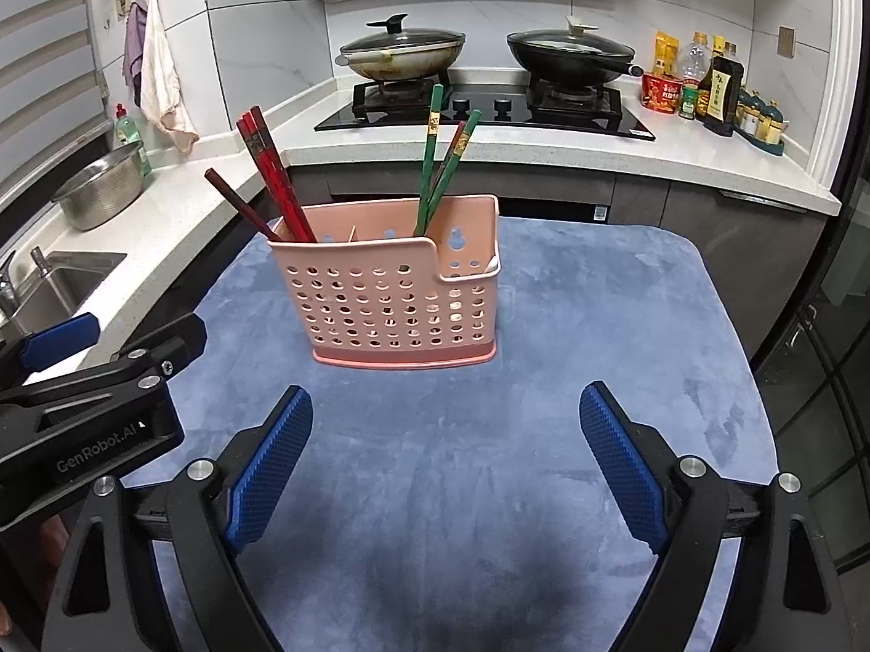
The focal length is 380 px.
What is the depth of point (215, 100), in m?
0.66
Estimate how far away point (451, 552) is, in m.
0.23
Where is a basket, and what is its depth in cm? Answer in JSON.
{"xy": [381, 296], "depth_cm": 30.7}
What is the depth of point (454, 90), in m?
1.00
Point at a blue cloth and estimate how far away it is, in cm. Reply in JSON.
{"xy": [446, 527], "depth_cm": 25.0}
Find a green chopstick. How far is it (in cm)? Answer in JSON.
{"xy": [449, 165], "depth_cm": 28.8}
